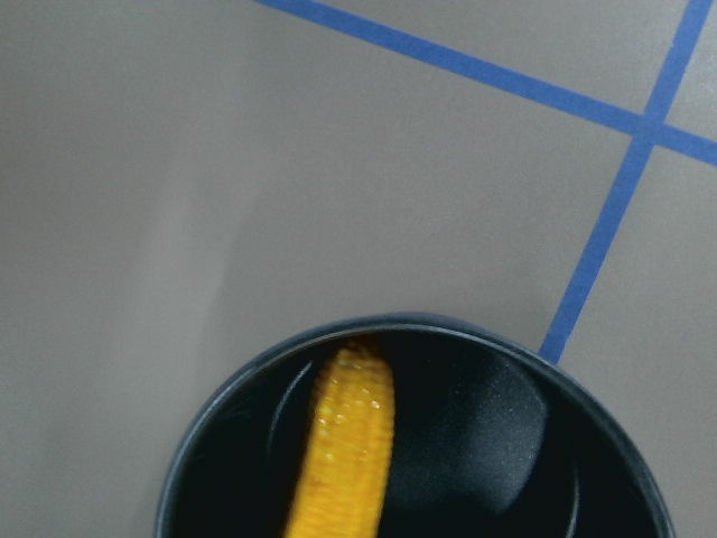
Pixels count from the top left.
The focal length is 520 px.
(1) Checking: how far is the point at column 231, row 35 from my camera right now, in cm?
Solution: 26.5 centimetres
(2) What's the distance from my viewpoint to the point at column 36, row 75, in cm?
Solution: 28.2 centimetres
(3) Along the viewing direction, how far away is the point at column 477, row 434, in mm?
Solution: 243 millimetres
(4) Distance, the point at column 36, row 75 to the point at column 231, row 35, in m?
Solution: 0.113 metres
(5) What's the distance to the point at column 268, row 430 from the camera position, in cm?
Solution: 25.3 centimetres
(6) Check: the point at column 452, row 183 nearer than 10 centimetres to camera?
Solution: no
